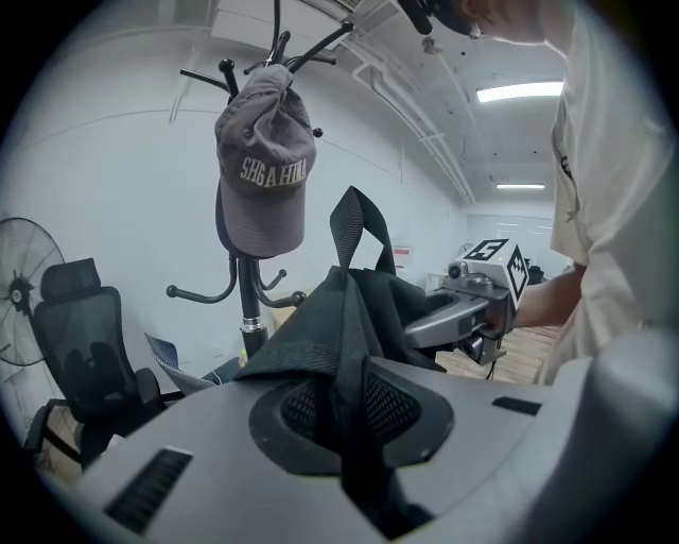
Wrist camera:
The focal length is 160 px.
Which of the grey cap at pixel (262, 171) or the coat rack at pixel (251, 311) is the shorter distance from the camera?
the grey cap

What distance is the spot at pixel (445, 199) from the camera at (cm)?
about 331 cm

Okay, the spot at pixel (365, 159) versus the spot at pixel (280, 268): which one's closer to the camera?
the spot at pixel (280, 268)

Say the depth of the spot at pixel (432, 169). Answer in cm.
about 274 cm

Q: distance between the spot at pixel (395, 196) and the grey cap at pixel (262, 171) (cm)?
about 231 cm

camera distance: the spot at pixel (394, 202) less than the spot at pixel (204, 274)?
no

